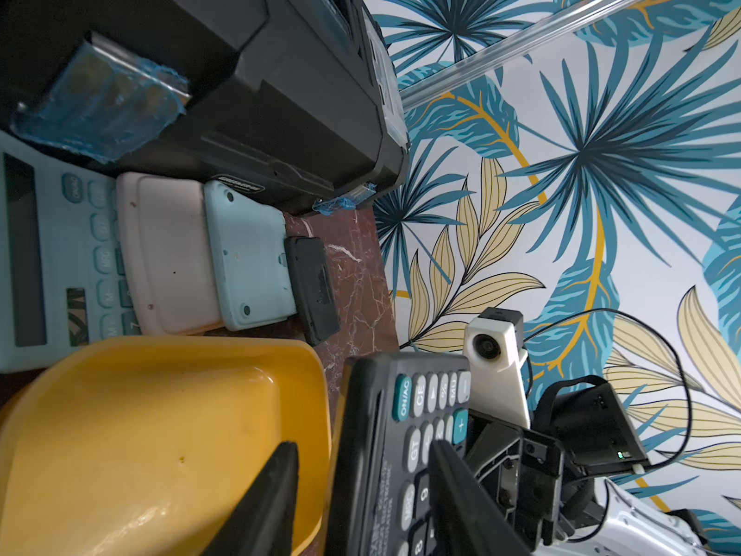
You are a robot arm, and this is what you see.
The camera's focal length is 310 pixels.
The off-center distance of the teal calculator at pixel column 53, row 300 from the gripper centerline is 7 inches to the left.
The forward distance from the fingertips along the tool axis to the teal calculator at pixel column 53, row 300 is 4 inches.
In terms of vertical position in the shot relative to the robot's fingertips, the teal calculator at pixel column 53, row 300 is further up.
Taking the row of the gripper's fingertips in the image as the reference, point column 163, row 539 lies below it.
